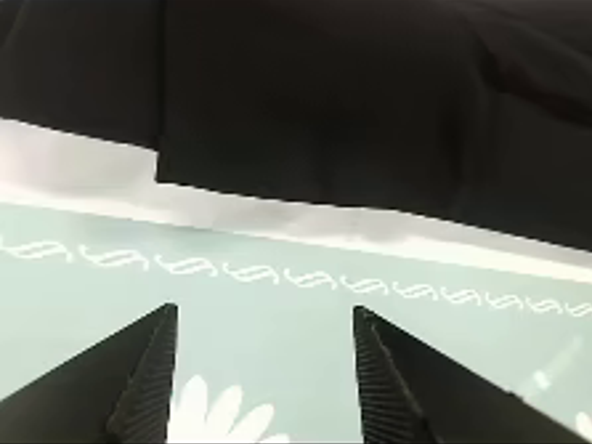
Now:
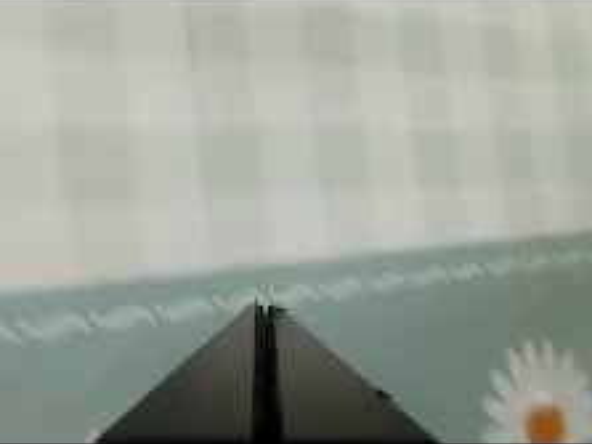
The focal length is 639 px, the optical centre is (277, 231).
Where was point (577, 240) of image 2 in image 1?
out of view
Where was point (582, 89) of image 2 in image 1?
out of view
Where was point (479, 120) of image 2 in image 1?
out of view
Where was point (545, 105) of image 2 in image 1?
out of view
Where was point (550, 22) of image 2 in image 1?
out of view
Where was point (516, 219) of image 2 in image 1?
out of view
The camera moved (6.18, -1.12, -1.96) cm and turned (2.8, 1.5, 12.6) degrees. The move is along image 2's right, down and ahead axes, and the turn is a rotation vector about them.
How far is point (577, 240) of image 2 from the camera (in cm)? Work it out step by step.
In image 1: out of view, so can't triangulate
Depth by eye ≈ 49.2 cm
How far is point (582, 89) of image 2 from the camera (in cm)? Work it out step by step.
In image 1: out of view, so can't triangulate
Depth by eye ≈ 51.1 cm
